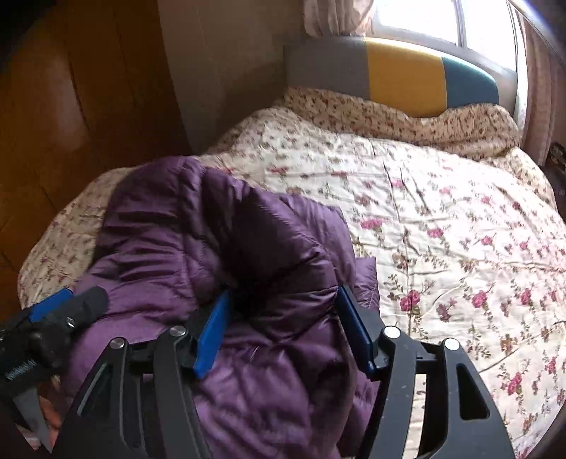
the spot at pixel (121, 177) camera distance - 51 cm
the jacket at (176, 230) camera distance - 14 cm
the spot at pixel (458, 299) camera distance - 17 cm
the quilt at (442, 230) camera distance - 24 cm
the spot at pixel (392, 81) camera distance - 67 cm
